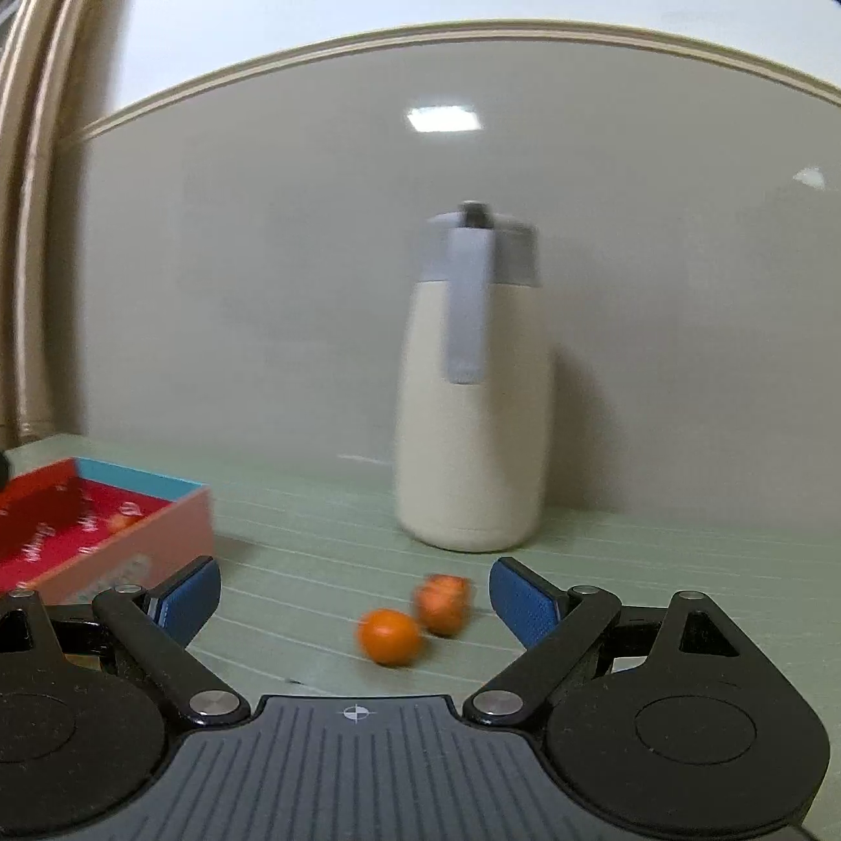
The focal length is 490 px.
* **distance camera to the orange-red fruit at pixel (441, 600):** 26.5cm
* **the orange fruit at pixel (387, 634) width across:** 3.4cm
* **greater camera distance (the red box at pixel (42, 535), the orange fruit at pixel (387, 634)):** The red box
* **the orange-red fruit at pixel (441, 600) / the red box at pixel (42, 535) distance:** 33.9cm
